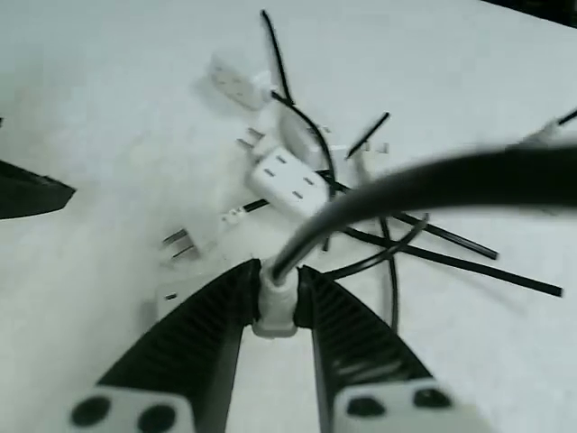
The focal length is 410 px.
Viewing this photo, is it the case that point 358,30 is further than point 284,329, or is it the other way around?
point 358,30

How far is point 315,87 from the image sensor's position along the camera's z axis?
0.313 metres

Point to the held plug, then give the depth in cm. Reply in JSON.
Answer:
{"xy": [272, 311], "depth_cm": 12.5}

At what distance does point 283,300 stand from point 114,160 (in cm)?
20.8

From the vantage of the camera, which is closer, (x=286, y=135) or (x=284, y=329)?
(x=284, y=329)

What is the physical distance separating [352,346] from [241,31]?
12.50 inches

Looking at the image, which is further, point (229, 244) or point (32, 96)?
point (32, 96)

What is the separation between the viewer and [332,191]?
24.6cm

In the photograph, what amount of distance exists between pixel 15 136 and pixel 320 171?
0.715ft

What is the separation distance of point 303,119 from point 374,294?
11.7 centimetres

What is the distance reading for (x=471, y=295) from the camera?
9.21 inches

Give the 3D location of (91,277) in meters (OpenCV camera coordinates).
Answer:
(-0.120, 0.035, 0.237)

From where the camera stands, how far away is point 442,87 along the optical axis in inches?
12.34

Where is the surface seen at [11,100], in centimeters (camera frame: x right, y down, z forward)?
(-21.5, -8.7, 30.5)

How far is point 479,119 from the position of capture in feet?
0.979

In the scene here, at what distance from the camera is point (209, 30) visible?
345 millimetres

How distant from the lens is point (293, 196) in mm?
240

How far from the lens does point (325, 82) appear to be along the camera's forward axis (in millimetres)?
316
